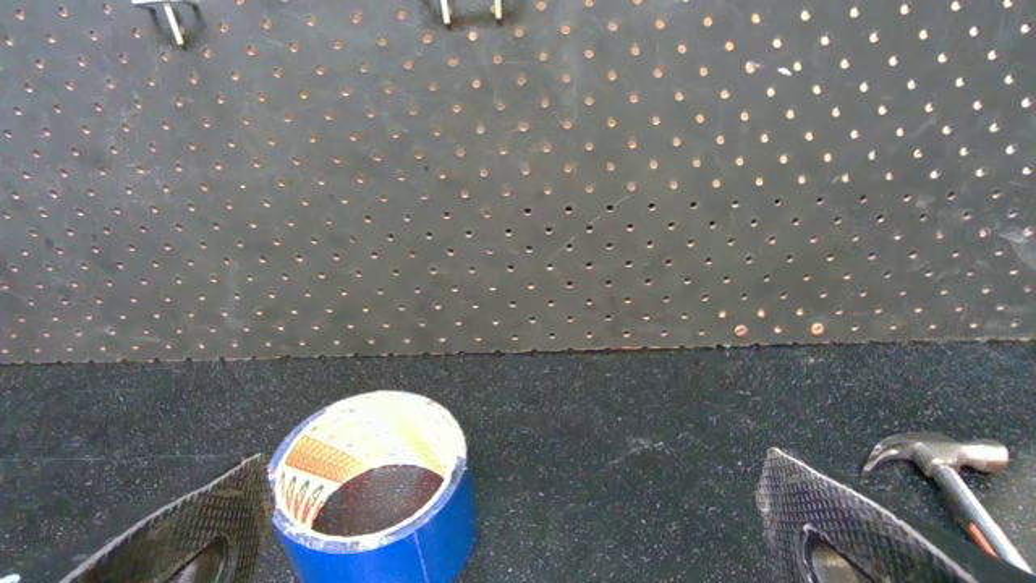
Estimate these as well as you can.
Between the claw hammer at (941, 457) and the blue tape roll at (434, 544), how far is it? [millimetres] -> 250mm
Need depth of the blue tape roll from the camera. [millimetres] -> 221mm
